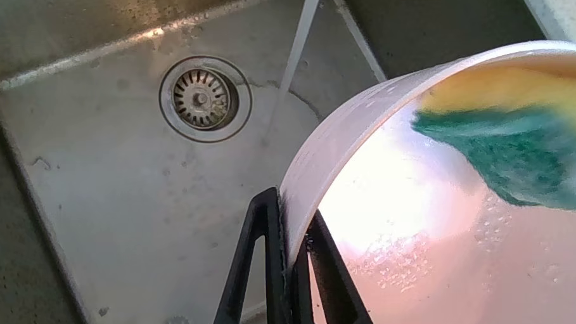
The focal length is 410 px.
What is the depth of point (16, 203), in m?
0.422
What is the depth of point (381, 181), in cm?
16.4
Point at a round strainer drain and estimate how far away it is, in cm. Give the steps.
Pixel: (205, 98)
Opposite edges: (159, 99), (251, 99)
Size in the image = 251 - 159 = 92 px
Real size ≈ 11.7 cm
Depth = focal length × real size / size in the image = 410 × 11.7 / 92 = 52.1 cm
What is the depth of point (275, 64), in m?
0.536
